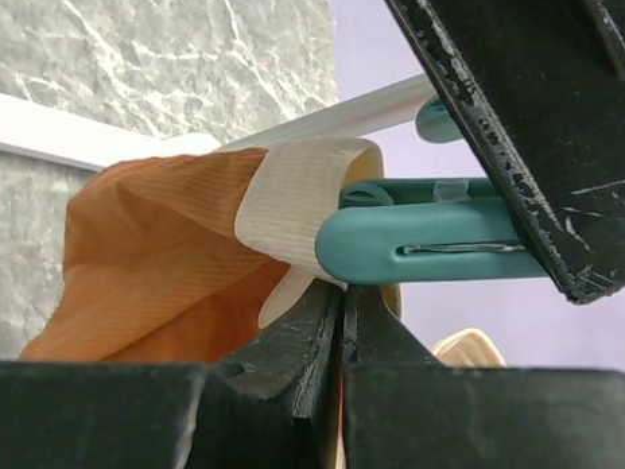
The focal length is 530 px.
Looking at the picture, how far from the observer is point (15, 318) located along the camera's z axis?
33.8cm

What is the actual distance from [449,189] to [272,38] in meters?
0.487

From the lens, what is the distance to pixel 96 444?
0.033m

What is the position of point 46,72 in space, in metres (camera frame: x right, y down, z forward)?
(-0.180, -0.111, 0.371)

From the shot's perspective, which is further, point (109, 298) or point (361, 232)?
point (109, 298)

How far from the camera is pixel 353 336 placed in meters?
0.091

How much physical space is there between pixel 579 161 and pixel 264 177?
0.072m

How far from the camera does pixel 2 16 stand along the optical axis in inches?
13.94

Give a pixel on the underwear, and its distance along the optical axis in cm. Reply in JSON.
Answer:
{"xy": [154, 251], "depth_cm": 16.7}

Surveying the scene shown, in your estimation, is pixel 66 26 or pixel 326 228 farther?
pixel 66 26

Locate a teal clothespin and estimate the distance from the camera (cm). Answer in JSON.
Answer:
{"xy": [423, 248], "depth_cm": 10.5}

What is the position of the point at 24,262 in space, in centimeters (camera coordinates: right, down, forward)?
(-17.7, 1.7, 34.6)

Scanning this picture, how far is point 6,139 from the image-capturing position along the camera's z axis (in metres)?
0.329

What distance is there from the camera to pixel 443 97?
0.273ft

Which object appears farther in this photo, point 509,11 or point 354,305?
point 354,305

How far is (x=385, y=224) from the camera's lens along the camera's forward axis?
104mm

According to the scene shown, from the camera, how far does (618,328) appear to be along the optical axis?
43.3 cm

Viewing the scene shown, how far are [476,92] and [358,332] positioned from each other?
0.147 ft

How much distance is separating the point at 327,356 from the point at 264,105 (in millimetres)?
471
